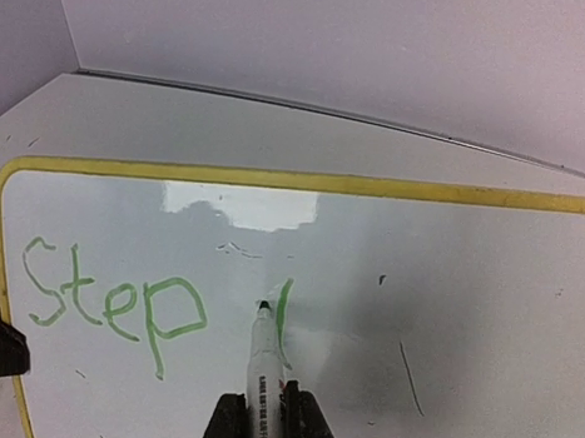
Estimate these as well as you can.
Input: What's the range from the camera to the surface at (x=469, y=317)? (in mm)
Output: 142 mm
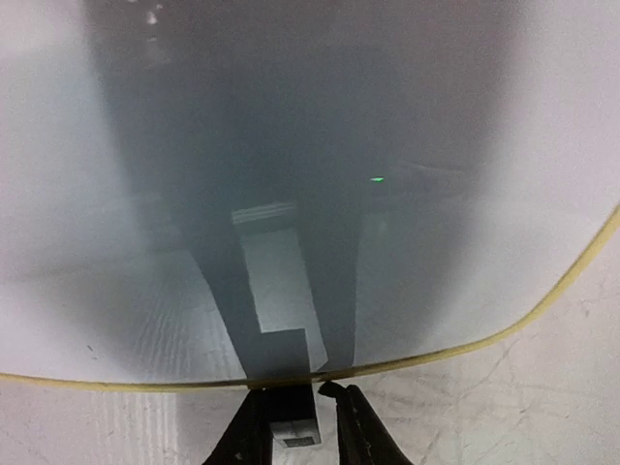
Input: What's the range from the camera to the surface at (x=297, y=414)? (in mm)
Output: 88 mm
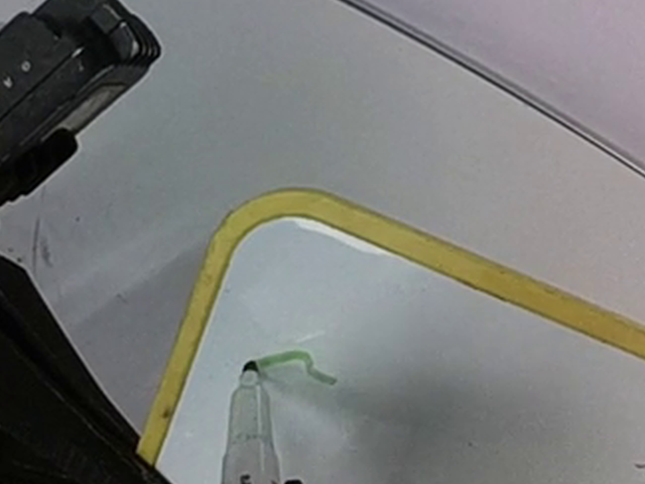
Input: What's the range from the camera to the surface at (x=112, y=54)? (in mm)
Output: 132 mm
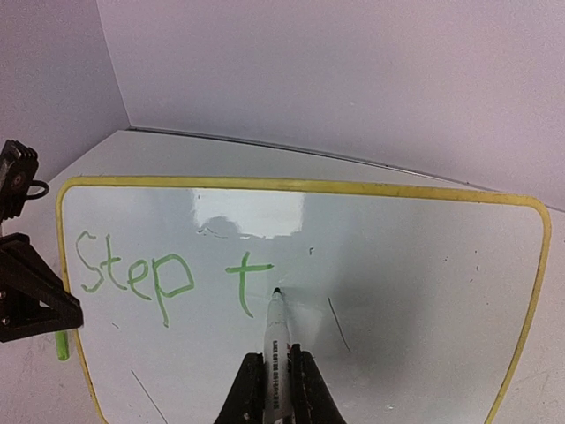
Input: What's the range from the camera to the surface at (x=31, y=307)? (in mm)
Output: 172 mm
